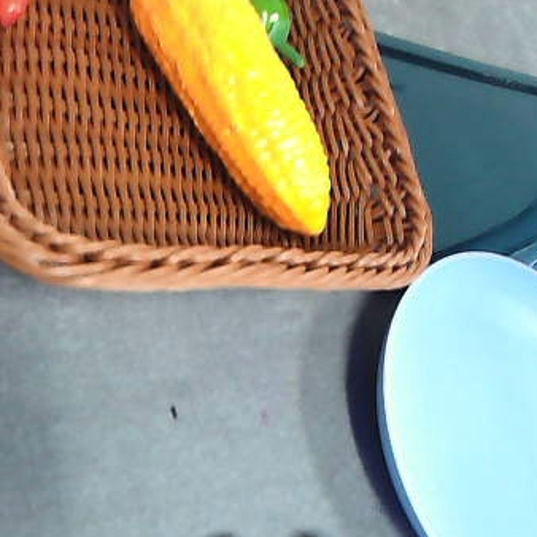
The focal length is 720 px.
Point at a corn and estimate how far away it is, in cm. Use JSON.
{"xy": [210, 43], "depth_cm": 29.9}
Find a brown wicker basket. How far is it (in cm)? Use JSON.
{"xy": [83, 170], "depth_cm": 29.6}
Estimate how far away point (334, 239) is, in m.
0.331
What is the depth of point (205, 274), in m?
0.248
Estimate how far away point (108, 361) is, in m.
0.288
